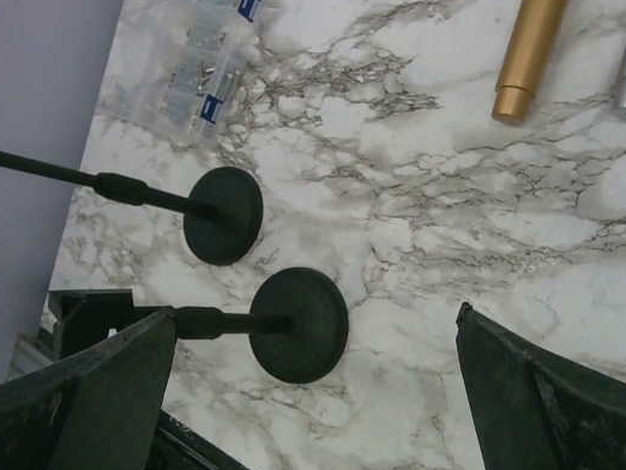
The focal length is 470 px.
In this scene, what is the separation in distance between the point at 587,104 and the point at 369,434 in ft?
1.022

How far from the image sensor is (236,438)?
47.3 centimetres

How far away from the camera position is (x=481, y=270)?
362 millimetres

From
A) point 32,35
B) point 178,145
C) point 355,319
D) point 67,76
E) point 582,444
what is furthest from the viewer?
point 67,76

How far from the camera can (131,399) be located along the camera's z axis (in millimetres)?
116

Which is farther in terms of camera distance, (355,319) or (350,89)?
(350,89)

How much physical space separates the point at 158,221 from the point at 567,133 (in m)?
0.465

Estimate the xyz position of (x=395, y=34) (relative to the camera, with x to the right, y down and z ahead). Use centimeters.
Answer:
(7.7, -18.8, 44.6)

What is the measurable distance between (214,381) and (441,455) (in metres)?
0.256

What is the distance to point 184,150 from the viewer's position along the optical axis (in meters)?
0.595

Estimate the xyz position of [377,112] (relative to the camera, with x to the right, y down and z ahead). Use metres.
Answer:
(0.060, -0.114, 0.443)

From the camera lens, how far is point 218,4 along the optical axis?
1.931ft

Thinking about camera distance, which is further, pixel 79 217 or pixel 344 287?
pixel 79 217

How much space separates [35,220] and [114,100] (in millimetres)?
225

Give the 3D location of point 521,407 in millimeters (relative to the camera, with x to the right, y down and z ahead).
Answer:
(44, 36, 96)

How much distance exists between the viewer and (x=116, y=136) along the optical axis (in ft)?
2.253

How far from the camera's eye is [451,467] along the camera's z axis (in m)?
0.349

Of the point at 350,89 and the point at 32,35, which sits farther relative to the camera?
the point at 32,35

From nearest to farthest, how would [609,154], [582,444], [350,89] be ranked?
[582,444] → [609,154] → [350,89]

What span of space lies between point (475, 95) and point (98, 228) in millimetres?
533

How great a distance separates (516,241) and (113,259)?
51.6 centimetres

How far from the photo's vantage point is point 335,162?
1.511 ft

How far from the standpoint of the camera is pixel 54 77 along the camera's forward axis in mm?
727
